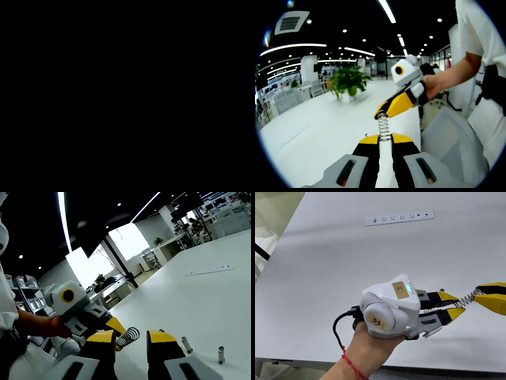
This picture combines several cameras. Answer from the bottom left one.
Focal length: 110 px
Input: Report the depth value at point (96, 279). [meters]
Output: 3.300
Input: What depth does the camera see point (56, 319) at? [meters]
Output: 0.240
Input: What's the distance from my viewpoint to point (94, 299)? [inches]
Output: 86.3
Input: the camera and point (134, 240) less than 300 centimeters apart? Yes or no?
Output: No
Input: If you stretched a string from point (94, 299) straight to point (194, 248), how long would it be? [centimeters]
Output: 192.3
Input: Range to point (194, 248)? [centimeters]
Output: 94.1
